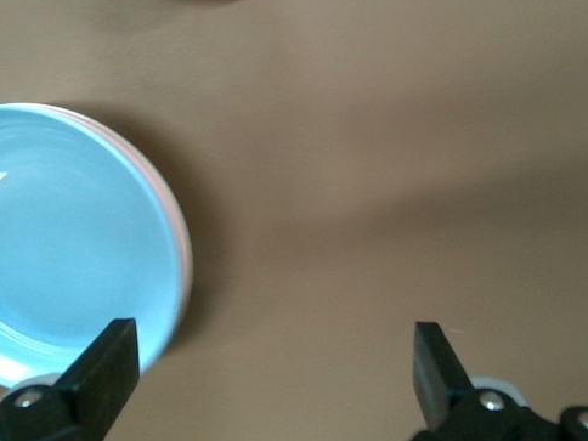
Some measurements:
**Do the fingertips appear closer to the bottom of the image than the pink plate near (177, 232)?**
yes

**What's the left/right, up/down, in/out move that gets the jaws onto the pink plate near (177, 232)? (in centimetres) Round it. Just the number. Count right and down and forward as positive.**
-7, 0, 13

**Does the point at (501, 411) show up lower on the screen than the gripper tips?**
yes

